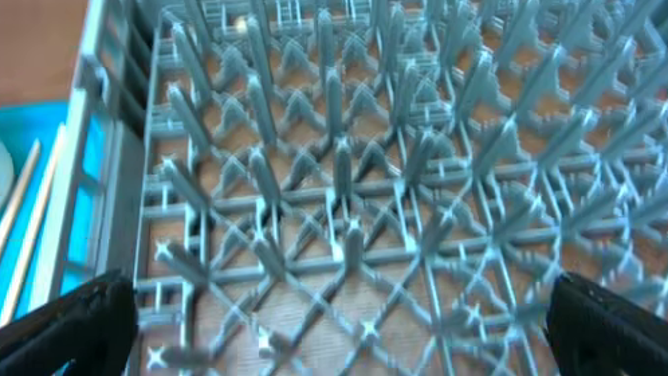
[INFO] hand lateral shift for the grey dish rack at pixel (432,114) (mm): 75 to the right
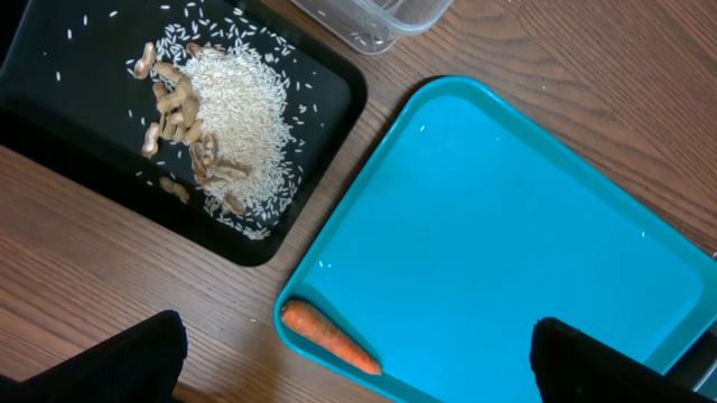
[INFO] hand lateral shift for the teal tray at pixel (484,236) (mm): 122 to the right
